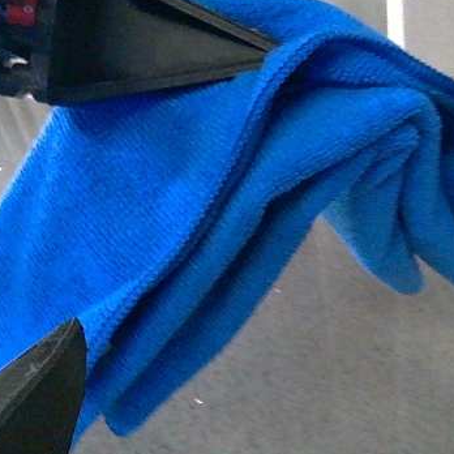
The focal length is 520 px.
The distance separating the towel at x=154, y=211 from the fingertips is 8.2 cm.
